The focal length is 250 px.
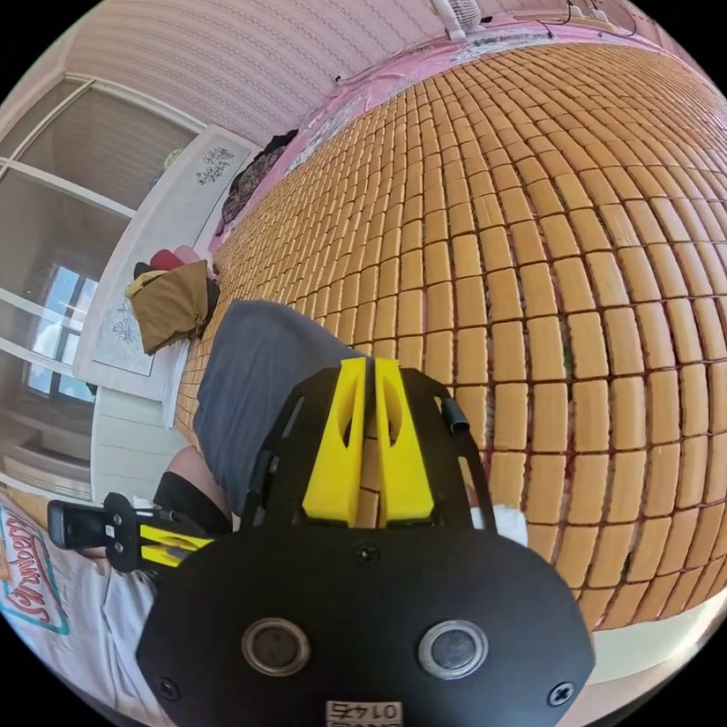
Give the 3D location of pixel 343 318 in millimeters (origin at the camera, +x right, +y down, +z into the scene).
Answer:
(-21, -47, 253)

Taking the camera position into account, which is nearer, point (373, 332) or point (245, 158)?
point (373, 332)

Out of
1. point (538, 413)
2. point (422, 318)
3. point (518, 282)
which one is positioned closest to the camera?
point (538, 413)

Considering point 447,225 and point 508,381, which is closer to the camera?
point 508,381

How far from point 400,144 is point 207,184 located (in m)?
1.635

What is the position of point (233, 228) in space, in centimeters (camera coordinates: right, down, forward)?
(-62.3, -64.0, 97.9)

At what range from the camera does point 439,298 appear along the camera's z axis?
0.182 m

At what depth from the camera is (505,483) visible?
12.2 cm

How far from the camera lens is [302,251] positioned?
0.386 meters

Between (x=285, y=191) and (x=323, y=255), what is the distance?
459mm

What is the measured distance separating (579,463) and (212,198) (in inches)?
75.79

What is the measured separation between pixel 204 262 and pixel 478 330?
0.831 m

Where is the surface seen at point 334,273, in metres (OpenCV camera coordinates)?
(-0.035, -0.110, 0.289)

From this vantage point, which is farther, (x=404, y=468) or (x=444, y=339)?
(x=444, y=339)

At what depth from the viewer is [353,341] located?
236 mm

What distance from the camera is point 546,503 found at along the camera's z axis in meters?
0.103

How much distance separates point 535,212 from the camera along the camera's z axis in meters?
0.142

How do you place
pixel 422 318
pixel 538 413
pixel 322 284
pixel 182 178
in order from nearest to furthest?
pixel 538 413 < pixel 422 318 < pixel 322 284 < pixel 182 178

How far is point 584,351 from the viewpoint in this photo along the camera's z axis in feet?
0.357

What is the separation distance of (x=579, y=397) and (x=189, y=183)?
197.7 cm

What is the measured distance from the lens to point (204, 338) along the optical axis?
2.117 ft

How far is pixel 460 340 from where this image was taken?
0.539 ft

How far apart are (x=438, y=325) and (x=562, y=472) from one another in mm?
130
